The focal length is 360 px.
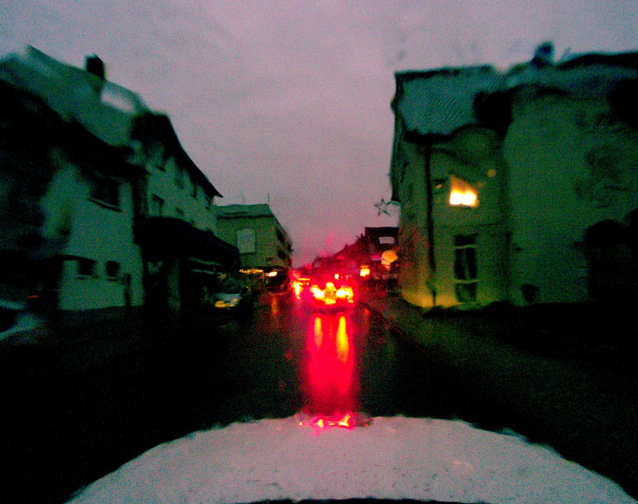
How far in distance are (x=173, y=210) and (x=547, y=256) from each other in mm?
20763

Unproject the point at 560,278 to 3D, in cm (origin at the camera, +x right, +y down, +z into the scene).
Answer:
(878, 97, 1254)

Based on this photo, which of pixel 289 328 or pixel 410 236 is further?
pixel 410 236

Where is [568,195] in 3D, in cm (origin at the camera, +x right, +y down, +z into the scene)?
(908, -200, 1277)

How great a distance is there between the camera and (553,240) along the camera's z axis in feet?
41.5

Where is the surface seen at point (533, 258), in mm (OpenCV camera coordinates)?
(7762, 250, 12613)

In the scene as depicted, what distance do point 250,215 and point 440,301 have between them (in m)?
44.8

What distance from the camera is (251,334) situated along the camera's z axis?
1023 cm

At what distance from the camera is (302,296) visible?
17.6 meters

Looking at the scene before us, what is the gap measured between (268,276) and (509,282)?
44.5m

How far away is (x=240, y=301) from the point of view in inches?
751

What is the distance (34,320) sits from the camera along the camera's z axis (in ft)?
19.9

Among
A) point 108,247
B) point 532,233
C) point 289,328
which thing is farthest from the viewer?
point 108,247

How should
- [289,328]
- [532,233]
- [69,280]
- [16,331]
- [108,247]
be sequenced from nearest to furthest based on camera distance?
1. [16,331]
2. [289,328]
3. [532,233]
4. [69,280]
5. [108,247]

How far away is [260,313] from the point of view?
54607 millimetres

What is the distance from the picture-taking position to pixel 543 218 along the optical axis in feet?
41.8

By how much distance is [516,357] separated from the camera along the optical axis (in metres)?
5.94

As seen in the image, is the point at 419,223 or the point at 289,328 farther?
the point at 419,223

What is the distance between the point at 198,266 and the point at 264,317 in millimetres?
32468

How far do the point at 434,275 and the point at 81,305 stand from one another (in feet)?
44.0

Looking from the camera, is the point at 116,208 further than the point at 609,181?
Yes

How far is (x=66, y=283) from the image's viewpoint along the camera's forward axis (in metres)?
13.4

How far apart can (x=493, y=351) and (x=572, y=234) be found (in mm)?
8728
